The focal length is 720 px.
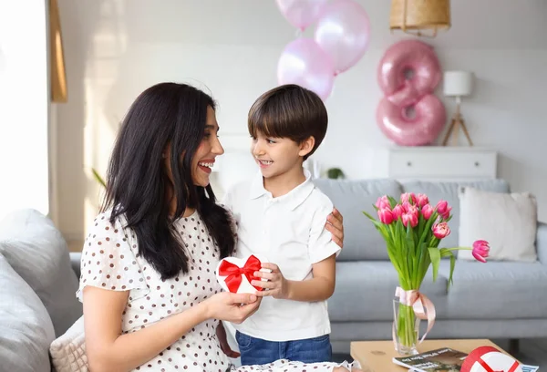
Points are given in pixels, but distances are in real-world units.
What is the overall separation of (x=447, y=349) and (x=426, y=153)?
13.1ft

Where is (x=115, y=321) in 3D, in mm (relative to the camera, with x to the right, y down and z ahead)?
(-308, 264, 1404)

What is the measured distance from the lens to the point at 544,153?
6.78 m

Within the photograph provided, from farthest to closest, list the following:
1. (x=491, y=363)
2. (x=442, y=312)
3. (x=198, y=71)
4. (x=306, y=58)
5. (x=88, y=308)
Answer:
(x=198, y=71), (x=306, y=58), (x=442, y=312), (x=491, y=363), (x=88, y=308)

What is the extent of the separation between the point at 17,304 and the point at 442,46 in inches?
223

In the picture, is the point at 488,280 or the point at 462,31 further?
the point at 462,31

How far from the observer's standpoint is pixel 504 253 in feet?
11.9

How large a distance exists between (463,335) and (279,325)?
1.77m

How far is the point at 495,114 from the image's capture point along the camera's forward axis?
6.68 meters

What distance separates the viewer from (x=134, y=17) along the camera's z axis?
6.17m

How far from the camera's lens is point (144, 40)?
6.20m

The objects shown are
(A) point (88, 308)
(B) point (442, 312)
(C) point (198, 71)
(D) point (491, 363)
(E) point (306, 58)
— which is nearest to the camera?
(A) point (88, 308)

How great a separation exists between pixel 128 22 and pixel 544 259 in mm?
4037

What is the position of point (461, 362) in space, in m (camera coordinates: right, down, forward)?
(0.56, 0.53, 2.16)

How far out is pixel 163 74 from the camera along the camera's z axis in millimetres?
6238

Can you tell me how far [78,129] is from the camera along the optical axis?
6.14m

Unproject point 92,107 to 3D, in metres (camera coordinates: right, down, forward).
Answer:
(-1.54, -0.67, 6.14)

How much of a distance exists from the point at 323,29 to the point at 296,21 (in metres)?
0.18

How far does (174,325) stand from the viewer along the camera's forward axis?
4.66 ft

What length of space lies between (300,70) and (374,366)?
107 inches

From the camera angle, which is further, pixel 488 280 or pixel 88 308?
pixel 488 280

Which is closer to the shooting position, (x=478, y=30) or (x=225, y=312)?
(x=225, y=312)

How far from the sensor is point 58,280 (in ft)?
7.28
